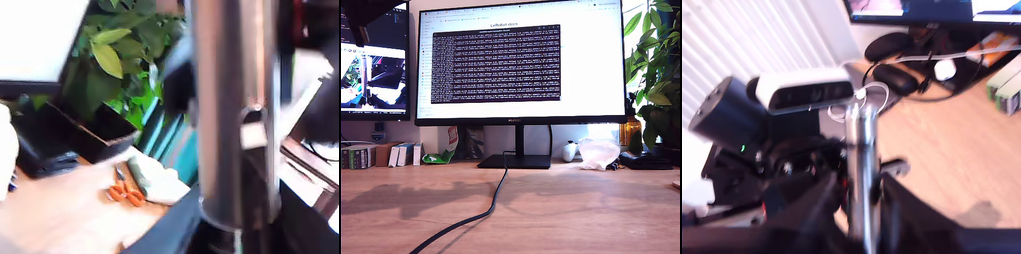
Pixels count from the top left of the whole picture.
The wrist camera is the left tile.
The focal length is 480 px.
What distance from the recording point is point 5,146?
23.48 inches

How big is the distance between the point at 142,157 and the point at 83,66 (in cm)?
20.1

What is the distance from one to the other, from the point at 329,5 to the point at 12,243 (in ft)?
1.49

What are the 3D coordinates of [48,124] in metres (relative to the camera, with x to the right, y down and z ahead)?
(-0.176, -0.004, 0.736)

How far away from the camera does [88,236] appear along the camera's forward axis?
1.951 ft

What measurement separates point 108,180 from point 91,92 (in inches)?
5.67

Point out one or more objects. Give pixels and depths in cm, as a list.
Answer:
- metallic laser pointer (232,38): 8.0 cm

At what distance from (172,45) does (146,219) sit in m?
0.25

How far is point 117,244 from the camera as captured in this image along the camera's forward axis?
60.7 cm

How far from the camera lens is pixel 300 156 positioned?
7.092 ft

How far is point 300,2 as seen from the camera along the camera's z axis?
155 millimetres

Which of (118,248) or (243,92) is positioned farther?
(118,248)

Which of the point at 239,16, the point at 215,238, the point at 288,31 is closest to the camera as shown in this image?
the point at 239,16

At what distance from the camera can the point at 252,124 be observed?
8.8 centimetres

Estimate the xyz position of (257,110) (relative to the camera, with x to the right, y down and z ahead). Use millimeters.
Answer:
(16, -3, 87)

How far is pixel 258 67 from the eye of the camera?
83mm

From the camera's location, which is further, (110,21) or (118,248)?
(110,21)

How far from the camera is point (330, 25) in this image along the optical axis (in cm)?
15.6
